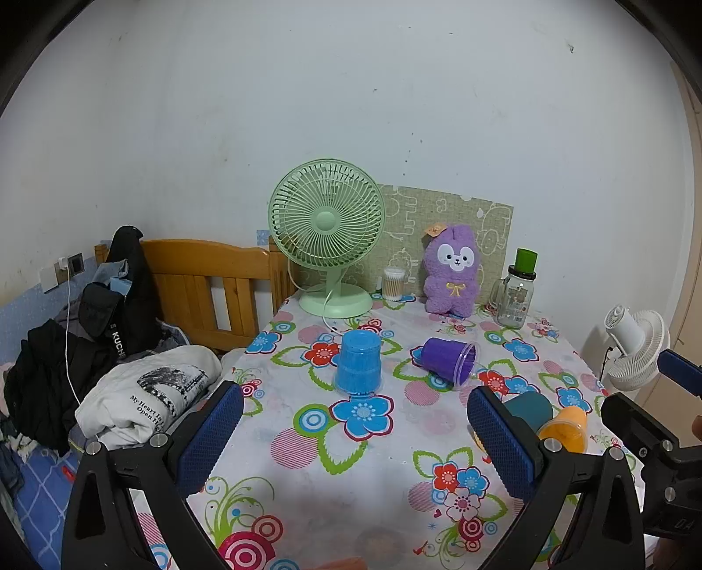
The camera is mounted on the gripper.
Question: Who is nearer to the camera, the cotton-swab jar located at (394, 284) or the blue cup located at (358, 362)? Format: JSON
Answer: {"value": "blue cup"}

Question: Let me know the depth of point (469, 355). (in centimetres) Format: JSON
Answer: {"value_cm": 38.9}

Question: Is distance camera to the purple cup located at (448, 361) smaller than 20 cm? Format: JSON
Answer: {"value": false}

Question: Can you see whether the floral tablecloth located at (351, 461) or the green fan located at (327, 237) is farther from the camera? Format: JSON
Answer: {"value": "green fan"}

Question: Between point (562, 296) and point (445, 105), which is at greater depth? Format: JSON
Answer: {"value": "point (562, 296)"}

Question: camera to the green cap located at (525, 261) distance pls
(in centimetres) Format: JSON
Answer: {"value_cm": 51.6}

